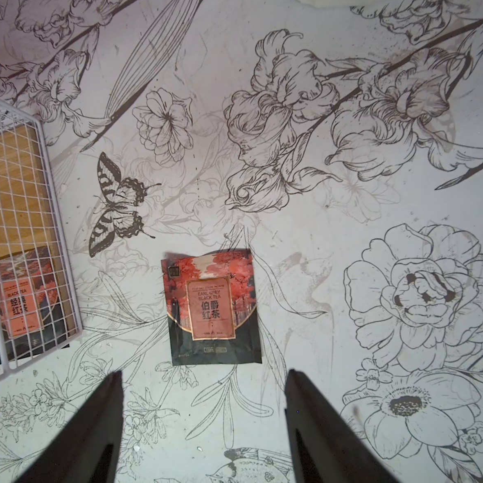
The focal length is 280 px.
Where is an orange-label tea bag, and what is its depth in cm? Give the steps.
Position in the image: (21, 314)
Opposite edges: (11, 281), (24, 333)
Span in pixels = √((24 − 11)² + (333 − 281)²) = 54 px
Physical span ≈ 4.7 cm
Distance from the camera = focal length × physical span ÷ span in pixels = 280 × 4.7 ÷ 54 = 24.4 cm
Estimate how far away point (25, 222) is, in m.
0.262
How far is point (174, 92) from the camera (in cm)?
24.7
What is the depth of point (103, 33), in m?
0.259
